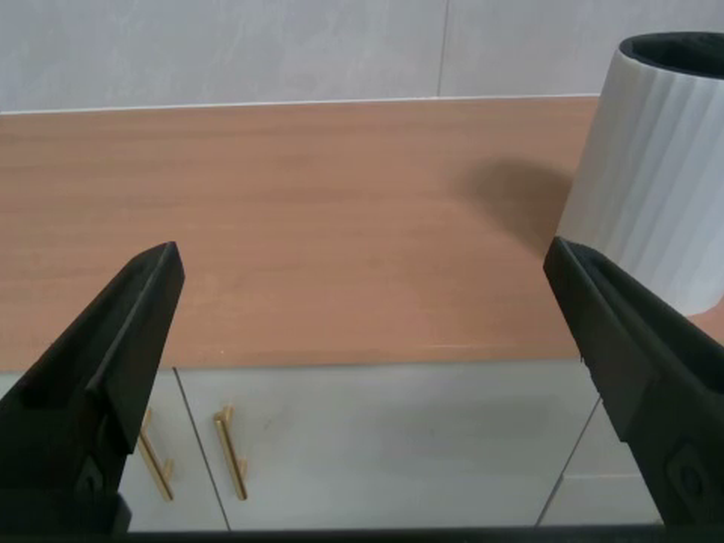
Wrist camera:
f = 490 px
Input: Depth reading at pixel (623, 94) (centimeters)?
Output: 39.6 cm
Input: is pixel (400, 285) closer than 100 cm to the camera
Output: Yes
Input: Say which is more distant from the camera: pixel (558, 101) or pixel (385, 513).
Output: Pixel (558, 101)
